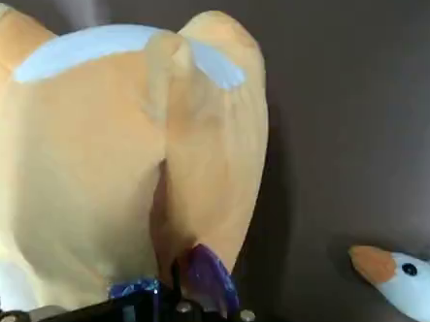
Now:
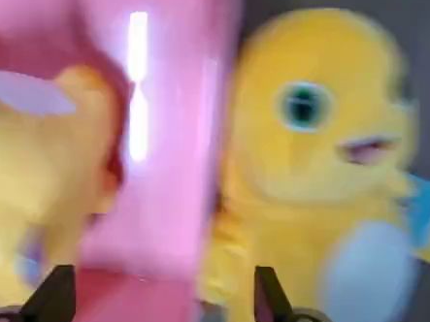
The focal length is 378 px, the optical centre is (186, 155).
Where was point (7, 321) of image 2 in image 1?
on the gripper
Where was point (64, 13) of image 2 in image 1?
out of view
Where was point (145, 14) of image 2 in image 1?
out of view
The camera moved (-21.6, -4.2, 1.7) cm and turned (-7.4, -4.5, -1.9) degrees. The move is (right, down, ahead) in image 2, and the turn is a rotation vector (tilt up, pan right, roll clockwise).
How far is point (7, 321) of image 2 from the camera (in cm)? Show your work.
Match in image 1: it moves with the camera, so can't triangulate
Estimated depth ≈ 10.2 cm
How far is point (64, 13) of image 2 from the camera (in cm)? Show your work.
Match in image 1: out of view, so can't triangulate
Estimated depth ≈ 26.9 cm
